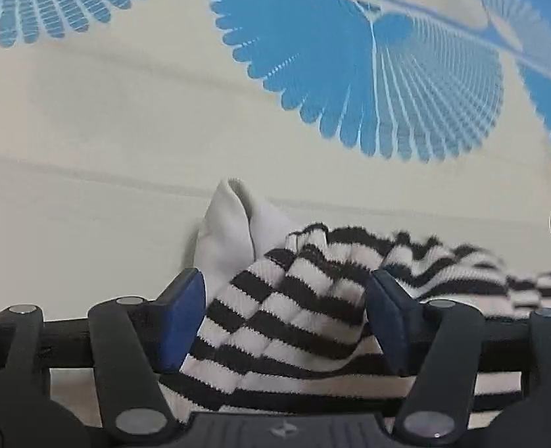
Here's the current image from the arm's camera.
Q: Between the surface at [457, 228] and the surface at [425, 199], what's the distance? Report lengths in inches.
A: 1.1
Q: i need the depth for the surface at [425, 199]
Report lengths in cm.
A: 29.5
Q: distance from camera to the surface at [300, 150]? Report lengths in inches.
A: 11.1
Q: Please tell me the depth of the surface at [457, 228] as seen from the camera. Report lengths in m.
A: 0.292
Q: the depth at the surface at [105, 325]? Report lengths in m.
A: 0.092
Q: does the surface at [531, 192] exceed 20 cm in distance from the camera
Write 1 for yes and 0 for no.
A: 1
